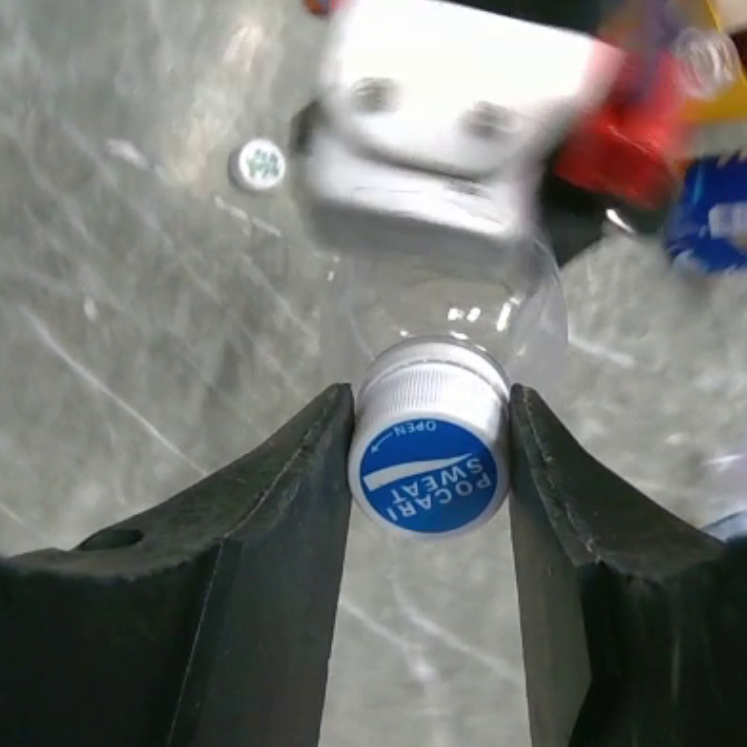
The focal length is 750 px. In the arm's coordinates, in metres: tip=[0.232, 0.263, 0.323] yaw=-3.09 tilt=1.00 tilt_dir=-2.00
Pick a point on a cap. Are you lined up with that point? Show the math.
Cap: pixel (429, 469)
Going straight down, the gripper lands at: (429, 404)
Gap right in the picture: about -0.009 m
Gap up in the picture: about -0.009 m
Picture right, in the arm's axes = (cos(yaw), sin(yaw)) = (cos(-3.09), sin(-3.09)) = (-0.999, -0.052)
Picture up, in the arm's axes = (-sin(yaw), cos(yaw)) = (0.052, -0.999)
Move = gap right * picture right + gap up * picture up = -0.009 * (-0.999, -0.052) + (-0.009) * (0.052, -0.999) = (0.009, 0.009) m
Target = tip + move = (0.232, 0.263) + (0.009, 0.009) = (0.241, 0.272) m
Length of the move = sqrt(0.009^2 + 0.009^2) = 0.013 m
Lined up (within 0.02 m)? 0.013 < 0.02, so yes
